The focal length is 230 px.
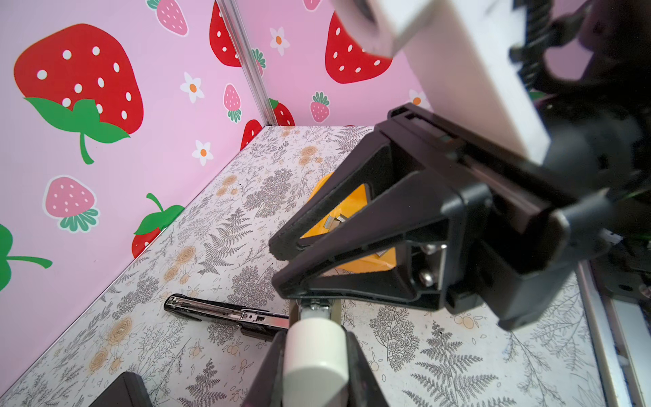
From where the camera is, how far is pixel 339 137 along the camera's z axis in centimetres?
60.8

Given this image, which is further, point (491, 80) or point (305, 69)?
point (305, 69)

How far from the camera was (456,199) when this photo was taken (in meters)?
0.072

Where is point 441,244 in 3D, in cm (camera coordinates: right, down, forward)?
(4.5, 1.1, 8.2)

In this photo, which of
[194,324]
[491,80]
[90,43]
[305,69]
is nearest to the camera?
[491,80]

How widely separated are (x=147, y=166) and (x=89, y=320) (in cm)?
30.0

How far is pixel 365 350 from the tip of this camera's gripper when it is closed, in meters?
0.222

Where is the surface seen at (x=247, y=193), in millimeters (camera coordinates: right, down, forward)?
(-165, -43, 544)

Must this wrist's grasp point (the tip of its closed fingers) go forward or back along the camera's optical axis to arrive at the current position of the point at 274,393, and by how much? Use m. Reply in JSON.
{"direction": "back", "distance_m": 0.029}

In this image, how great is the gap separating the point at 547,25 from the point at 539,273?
0.075 m

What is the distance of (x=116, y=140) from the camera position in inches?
18.06

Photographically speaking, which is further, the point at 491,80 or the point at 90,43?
the point at 90,43

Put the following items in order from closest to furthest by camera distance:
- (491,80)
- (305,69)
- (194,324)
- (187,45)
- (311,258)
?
(491,80), (311,258), (194,324), (187,45), (305,69)

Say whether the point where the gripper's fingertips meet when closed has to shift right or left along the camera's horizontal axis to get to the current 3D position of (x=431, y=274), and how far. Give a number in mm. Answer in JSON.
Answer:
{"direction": "right", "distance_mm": 51}

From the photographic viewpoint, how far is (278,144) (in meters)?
0.666

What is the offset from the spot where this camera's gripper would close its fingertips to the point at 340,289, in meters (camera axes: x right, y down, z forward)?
(0.012, -0.017, 0.014)

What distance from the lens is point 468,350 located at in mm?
255

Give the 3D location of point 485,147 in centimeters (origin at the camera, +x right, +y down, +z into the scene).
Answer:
(6.3, -2.3, 8.4)

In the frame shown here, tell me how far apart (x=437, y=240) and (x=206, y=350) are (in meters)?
0.360

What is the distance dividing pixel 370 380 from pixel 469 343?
266mm

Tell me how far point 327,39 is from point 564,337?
66.8 cm

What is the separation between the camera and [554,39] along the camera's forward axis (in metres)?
0.077

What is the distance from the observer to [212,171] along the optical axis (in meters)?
0.660

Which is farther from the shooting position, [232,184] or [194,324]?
[232,184]

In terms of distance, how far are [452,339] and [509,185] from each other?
0.848ft

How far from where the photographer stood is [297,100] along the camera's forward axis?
0.733 meters

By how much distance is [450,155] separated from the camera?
89mm
